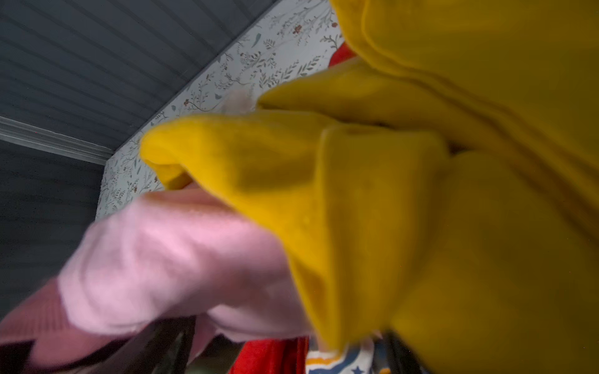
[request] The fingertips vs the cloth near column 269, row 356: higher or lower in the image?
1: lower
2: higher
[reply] 2: higher
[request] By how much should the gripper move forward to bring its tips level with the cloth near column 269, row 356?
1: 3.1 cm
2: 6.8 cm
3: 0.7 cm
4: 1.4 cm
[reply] 1: 3.1 cm
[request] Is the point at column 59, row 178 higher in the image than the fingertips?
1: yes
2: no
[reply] 1: yes
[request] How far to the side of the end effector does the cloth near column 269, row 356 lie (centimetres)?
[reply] 1.4 cm left
